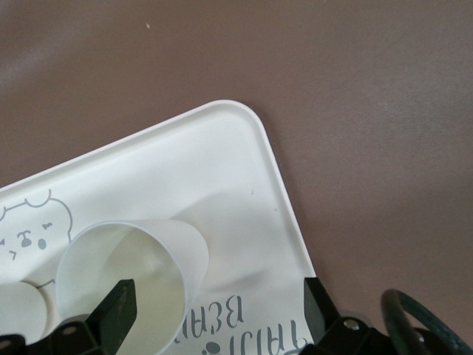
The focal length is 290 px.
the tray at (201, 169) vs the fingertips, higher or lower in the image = Higher.
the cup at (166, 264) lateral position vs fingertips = Left by 2 in.
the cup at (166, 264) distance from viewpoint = 9 in.
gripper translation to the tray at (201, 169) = Left by 1 in, then up by 2 in, then forward by 3 in.
